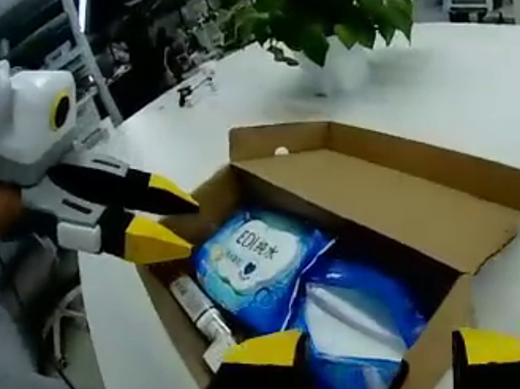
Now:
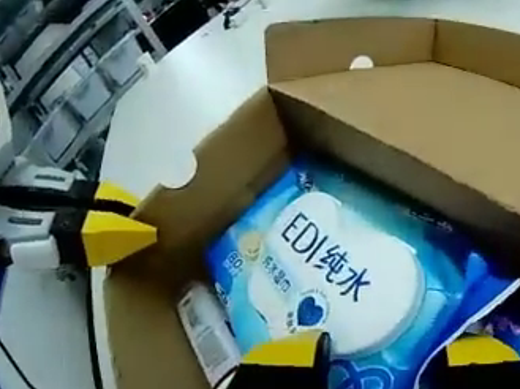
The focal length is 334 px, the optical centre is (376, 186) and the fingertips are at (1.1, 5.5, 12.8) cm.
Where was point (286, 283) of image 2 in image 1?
[238, 260]
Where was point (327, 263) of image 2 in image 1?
[259, 247]
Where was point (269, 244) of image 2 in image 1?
[228, 246]
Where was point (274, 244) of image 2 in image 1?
[231, 245]
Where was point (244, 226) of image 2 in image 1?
[213, 242]
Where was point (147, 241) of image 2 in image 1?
[182, 253]
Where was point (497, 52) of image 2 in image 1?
[361, 142]
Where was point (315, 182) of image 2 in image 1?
[254, 216]
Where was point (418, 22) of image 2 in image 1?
[316, 124]
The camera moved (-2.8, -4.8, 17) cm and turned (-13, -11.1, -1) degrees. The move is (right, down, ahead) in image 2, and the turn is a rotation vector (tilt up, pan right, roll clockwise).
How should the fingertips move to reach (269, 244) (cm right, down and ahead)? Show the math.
Match in image 1: (228, 246)
Lens distortion: too large to triangulate
Depth ~ 18.2 cm
Right of the camera ~ -6.1 cm
Down from the camera ~ 3.3 cm
From the fingertips = (right, down, depth) - fingertips = (-6.1, 3.3, 18.2) - (1.1, 5.5, 12.8) = (-7.2, -2.2, 5.4) cm
If I closed now, would that point be between the fingertips? no
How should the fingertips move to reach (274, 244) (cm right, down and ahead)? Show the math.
Match in image 1: (231, 245)
Lens distortion: too large to triangulate
Depth ~ 17.9 cm
Right of the camera ~ -5.7 cm
Down from the camera ~ 3.2 cm
From the fingertips = (right, down, depth) - fingertips = (-5.7, 3.2, 17.9) - (1.1, 5.5, 12.8) = (-6.8, -2.3, 5.1) cm
If I closed now, would that point be between the fingertips? no
